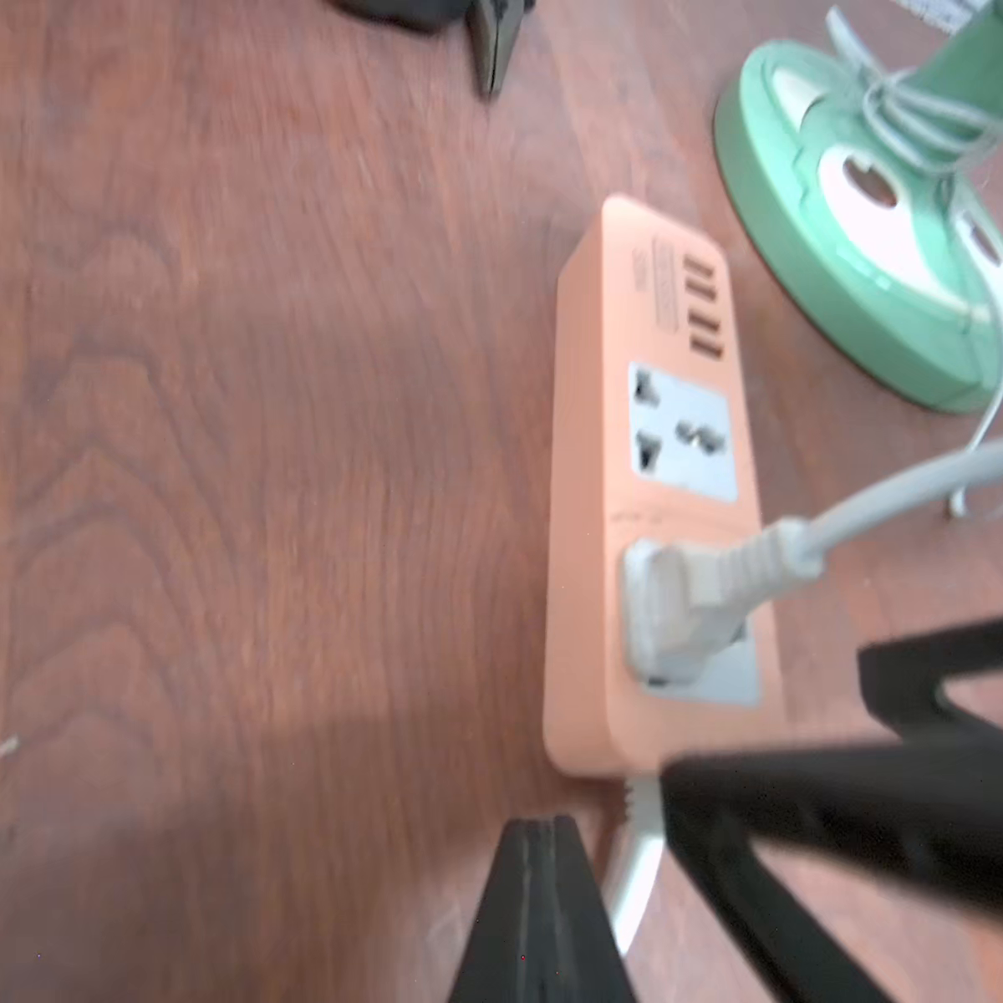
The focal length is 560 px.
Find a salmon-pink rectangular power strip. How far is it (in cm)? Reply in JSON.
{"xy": [652, 471], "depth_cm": 13.3}
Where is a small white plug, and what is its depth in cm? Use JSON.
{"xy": [691, 590], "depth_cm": 10.4}
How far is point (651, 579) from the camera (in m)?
0.114
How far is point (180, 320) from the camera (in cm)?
13.1
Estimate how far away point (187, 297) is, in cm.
13.3
